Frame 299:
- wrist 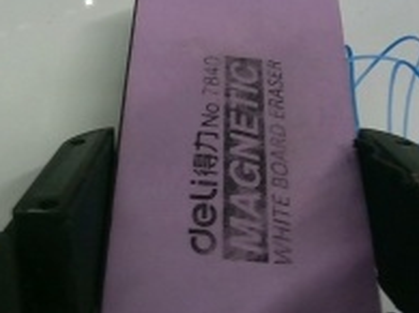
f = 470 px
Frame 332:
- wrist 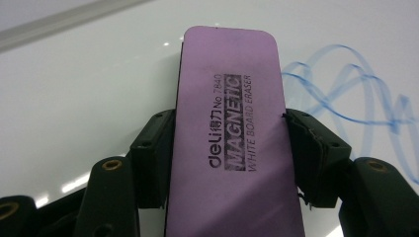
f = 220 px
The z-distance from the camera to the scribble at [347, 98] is 5 inches.
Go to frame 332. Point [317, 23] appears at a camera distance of 7 inches.
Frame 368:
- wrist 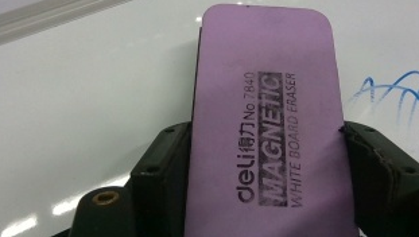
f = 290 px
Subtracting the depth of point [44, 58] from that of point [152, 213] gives -3 inches.
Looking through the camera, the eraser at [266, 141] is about 3 inches away.
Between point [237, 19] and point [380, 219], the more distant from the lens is point [237, 19].
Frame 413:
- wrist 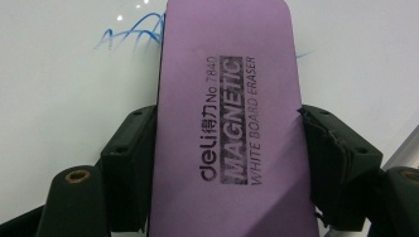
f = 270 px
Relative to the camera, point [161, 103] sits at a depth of 3 inches.
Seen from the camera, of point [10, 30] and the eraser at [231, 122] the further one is point [10, 30].
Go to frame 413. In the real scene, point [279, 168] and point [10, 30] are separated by 6 inches, point to point.
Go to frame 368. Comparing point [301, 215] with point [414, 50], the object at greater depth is point [414, 50].
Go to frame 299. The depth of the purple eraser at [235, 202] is 3 inches.
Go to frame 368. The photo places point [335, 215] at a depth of 3 inches.
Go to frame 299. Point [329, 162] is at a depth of 4 inches.
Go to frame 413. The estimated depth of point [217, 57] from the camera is 4 inches.
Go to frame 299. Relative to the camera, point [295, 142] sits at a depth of 4 inches.
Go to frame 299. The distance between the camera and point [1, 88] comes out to 5 inches.
